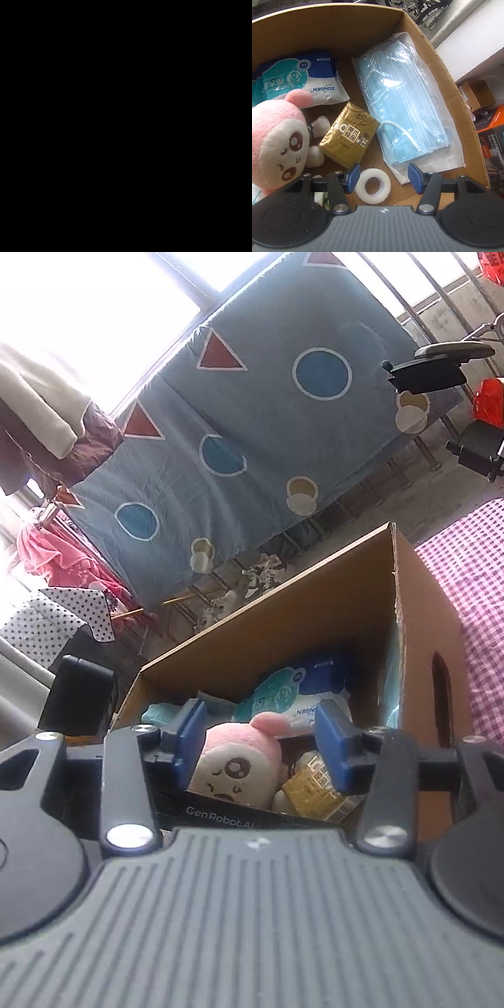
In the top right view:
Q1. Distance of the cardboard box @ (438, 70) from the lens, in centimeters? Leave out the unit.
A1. 15.6

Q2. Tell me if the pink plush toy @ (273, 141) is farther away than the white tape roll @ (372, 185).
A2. No.

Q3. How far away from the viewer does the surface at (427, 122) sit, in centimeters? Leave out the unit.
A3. 17.3

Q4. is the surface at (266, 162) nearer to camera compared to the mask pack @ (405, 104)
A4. Yes.

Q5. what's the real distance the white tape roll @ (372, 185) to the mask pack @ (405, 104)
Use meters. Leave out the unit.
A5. 0.117

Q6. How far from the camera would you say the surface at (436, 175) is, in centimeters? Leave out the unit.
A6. 9.4

